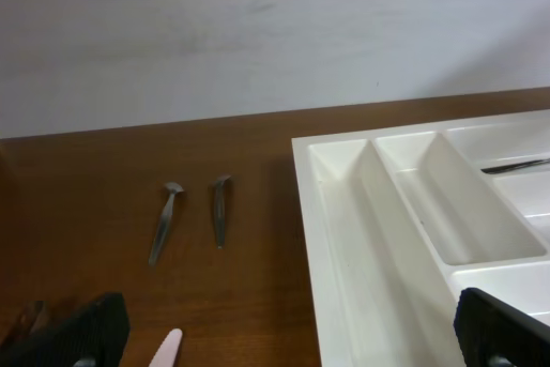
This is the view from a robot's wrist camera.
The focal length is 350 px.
Is the metal spoon @ (x=172, y=186) more or less of a hazard to an arm working on the left side of the view than to one on the right?
Answer:
more
If the gripper moved sideways into the metal spoon @ (x=172, y=186), which side of the gripper, left or right, would lead into the contact, as the camera sees it?
Answer:
left
With the camera held level facing north, which way from centre lies the white tray @ (x=403, y=253), west or east?
Answer:
east
